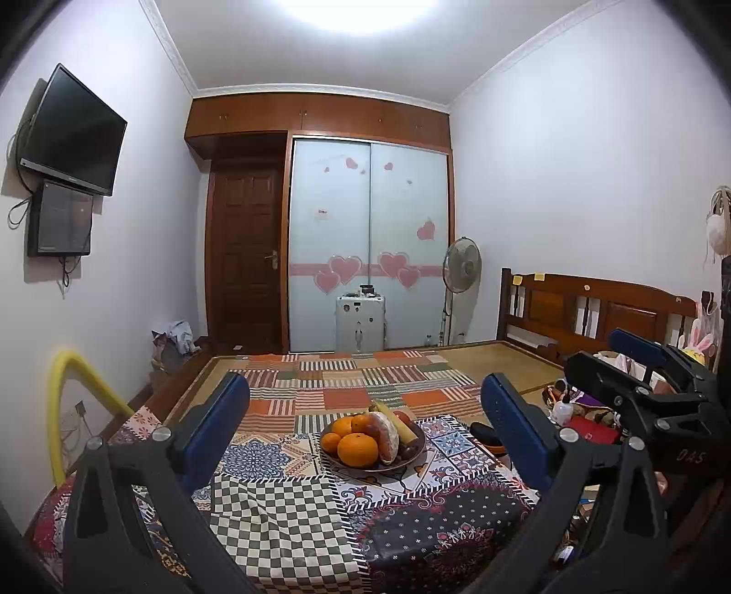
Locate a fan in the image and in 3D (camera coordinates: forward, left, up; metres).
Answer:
(460, 270), at (2.034, -0.710, 0.184)

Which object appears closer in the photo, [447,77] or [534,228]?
[534,228]

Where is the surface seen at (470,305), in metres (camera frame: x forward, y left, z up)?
(2.302, -0.892, -0.092)

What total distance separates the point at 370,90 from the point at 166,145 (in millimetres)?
1889

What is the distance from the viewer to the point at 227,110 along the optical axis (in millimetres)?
1920

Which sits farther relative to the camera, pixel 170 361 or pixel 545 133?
pixel 170 361

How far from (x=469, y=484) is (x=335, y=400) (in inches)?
29.79

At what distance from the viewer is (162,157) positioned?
1.559 metres

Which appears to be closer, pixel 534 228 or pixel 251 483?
pixel 251 483

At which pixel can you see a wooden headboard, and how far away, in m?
(593, 306), 1.112 m

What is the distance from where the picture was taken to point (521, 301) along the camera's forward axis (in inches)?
65.42

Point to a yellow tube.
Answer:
(54,398)

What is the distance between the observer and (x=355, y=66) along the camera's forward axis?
1768 millimetres

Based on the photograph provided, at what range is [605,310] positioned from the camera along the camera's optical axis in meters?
1.010

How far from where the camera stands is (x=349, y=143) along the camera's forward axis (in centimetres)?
226.9

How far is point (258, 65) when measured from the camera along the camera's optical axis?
1615mm

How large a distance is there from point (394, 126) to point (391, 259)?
1.287 meters

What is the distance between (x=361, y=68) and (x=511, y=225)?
1.778 meters

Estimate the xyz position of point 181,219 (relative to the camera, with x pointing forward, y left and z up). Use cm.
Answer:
(213.5, 172.6, 70.4)

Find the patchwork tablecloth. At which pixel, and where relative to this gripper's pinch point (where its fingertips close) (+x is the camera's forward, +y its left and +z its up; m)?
(283, 507), offset (0.177, 0.121, -0.273)

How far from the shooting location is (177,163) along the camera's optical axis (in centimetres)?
185.8

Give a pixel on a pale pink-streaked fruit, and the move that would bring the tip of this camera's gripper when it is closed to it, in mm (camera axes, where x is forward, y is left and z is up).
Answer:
(385, 434), offset (294, -32, -197)

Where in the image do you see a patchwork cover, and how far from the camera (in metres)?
(355,374), 1.305 metres
